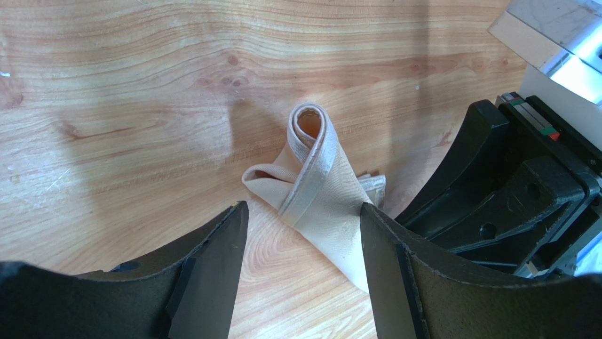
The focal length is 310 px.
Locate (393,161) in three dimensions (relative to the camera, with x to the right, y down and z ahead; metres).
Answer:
(0.068, -0.009, 0.235)

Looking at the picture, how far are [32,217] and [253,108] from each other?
0.352 feet

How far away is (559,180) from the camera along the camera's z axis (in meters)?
0.13

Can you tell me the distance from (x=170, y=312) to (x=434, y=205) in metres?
0.17

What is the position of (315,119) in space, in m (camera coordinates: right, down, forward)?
(0.005, -0.025, 0.147)

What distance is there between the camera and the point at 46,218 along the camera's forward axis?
0.412 feet

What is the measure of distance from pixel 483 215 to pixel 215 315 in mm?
138

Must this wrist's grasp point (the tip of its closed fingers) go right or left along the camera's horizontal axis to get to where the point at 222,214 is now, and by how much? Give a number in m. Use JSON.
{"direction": "left", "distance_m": 0.033}

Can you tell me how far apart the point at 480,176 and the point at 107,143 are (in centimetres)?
19.6

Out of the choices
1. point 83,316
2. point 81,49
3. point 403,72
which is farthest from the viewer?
point 403,72

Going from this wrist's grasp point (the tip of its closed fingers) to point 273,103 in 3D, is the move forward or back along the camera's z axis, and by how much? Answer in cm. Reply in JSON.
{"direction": "forward", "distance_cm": 2.2}

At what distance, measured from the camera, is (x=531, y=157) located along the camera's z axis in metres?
0.15

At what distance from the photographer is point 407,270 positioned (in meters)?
0.08

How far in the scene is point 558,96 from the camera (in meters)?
0.14

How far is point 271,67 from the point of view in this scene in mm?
167

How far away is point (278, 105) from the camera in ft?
0.57

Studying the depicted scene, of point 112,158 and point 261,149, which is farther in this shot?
point 261,149

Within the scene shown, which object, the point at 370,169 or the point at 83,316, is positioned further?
the point at 370,169

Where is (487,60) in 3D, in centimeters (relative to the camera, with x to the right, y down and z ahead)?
(16.7, -10.3, 27.8)

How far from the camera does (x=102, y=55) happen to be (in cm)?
12.5

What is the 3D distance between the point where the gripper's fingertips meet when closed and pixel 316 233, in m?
0.02

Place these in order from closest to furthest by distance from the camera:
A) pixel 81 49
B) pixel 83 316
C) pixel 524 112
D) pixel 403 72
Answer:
pixel 83 316, pixel 81 49, pixel 524 112, pixel 403 72

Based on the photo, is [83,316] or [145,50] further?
[145,50]

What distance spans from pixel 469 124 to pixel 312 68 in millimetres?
94

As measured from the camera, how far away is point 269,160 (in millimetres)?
177

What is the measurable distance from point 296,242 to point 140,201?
0.315ft

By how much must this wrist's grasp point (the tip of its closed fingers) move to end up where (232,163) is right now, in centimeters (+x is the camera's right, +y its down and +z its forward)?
(-3.8, -2.4, 1.6)
